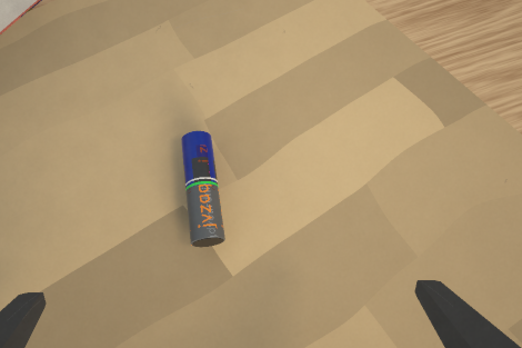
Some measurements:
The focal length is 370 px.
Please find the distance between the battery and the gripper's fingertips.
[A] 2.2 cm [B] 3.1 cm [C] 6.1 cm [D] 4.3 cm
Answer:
C
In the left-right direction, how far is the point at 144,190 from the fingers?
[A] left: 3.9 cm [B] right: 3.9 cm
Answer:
A
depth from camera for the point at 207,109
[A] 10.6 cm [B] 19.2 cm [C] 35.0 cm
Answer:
B
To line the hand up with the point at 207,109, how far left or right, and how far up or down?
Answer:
Left: 1.1 cm and up: 1.9 cm.
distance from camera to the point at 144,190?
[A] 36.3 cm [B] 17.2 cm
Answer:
B
